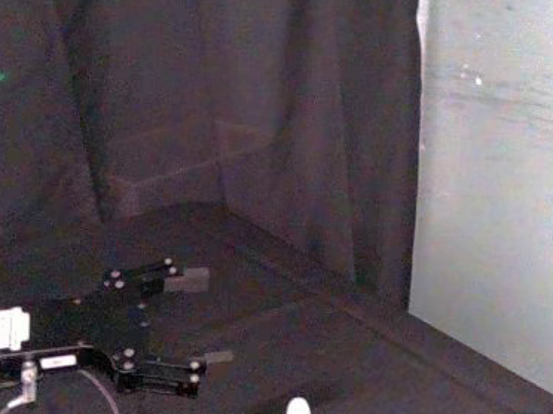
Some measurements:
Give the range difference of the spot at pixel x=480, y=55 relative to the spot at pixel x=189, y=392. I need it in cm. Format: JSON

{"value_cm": 43.3}

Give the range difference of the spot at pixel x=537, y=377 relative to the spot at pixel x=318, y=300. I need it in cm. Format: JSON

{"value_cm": 22.5}

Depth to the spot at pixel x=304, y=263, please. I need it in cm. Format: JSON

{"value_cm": 71.8}

